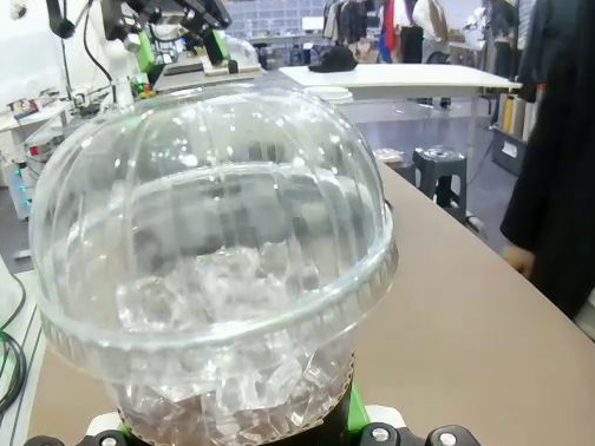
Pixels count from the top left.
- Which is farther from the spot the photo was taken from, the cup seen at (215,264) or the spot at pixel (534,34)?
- the spot at pixel (534,34)
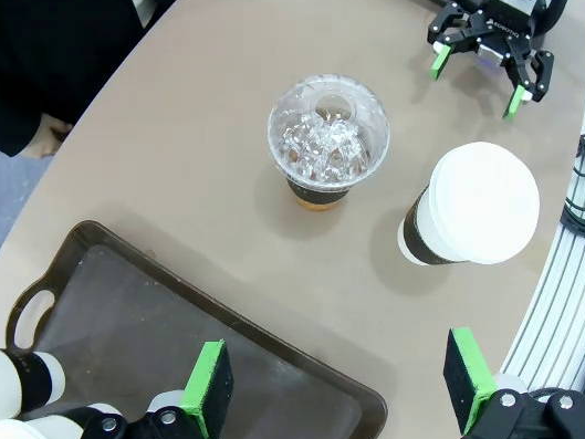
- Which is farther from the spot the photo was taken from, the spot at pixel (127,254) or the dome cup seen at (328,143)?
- the spot at pixel (127,254)
